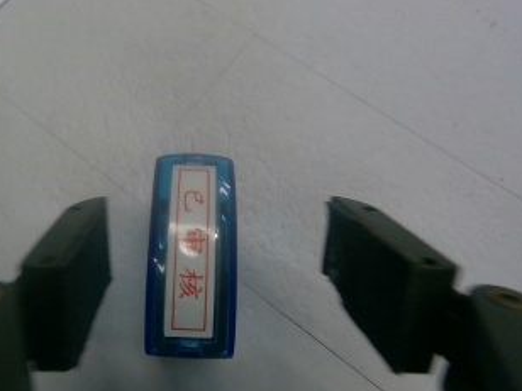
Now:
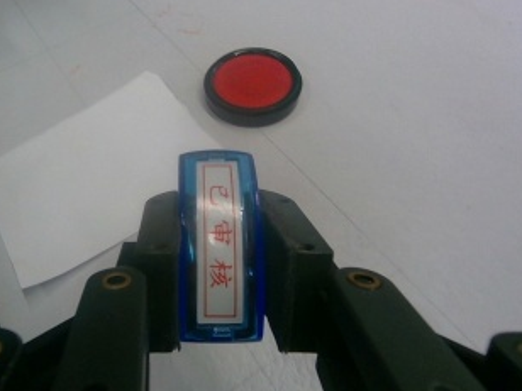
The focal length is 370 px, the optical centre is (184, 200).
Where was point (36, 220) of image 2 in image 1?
out of view
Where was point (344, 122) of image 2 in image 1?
out of view
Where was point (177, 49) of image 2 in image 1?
out of view
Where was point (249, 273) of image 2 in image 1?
moved
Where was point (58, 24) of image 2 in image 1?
out of view
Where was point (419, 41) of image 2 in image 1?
out of view
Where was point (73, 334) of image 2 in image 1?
on the gripper
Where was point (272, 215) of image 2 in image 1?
on the gripper
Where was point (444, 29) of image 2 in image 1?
out of view
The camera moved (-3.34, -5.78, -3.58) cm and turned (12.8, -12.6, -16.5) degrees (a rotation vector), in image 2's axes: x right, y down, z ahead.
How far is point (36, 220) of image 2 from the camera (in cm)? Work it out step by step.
Match in image 1: out of view, so can't triangulate
Depth: about 23.5 cm
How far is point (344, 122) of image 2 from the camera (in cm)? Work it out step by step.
Match in image 1: out of view, so can't triangulate
Depth: about 25.1 cm
